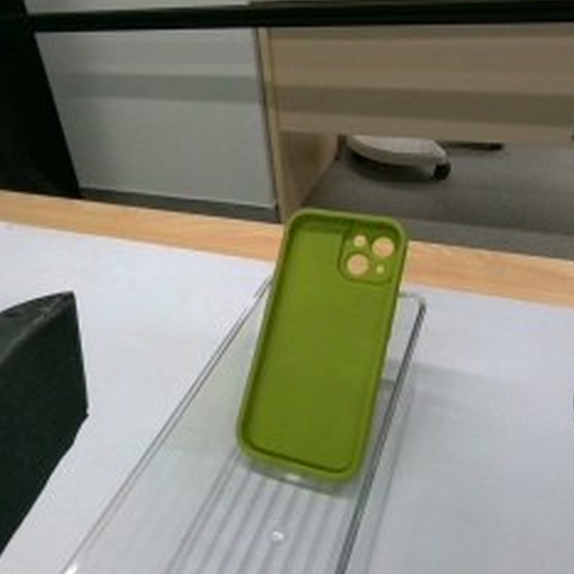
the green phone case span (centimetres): 15
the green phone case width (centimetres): 8
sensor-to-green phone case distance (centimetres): 31
